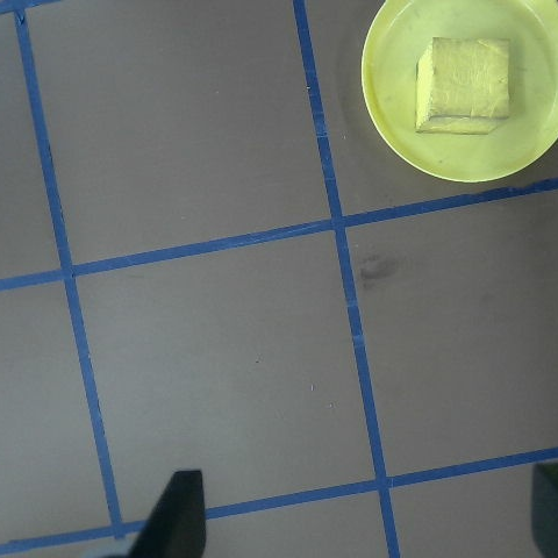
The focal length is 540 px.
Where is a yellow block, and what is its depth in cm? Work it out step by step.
Location: (464, 84)
Edge pixels: (462, 134), (464, 40)
Size in the image = sqrt((464 - 462)^2 + (134 - 40)^2) = 94 px
True size ≈ 7.5 cm
Distance = focal length * true size / size in the image = 540 * 7.5 / 94 = 43.1 cm
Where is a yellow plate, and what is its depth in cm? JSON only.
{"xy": [403, 116], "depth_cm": 47.0}
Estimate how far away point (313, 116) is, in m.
0.473
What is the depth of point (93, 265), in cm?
47.9
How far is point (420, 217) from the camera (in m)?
0.478
